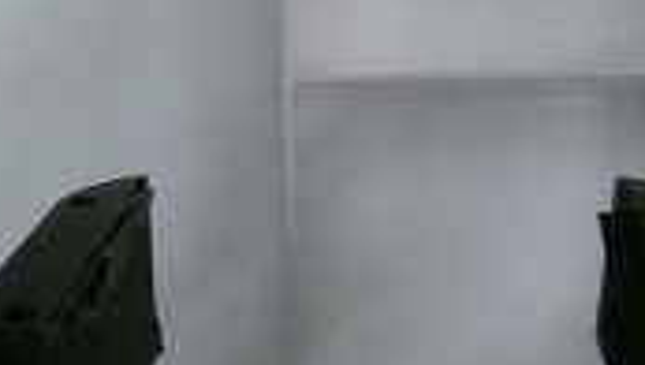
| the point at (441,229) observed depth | 156 millimetres. |
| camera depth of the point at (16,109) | 151 millimetres. |
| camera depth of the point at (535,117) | 158 millimetres. |
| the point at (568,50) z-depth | 158 millimetres. |
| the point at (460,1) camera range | 157 millimetres. |
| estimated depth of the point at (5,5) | 151 millimetres. |
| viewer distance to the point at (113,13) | 152 millimetres. |
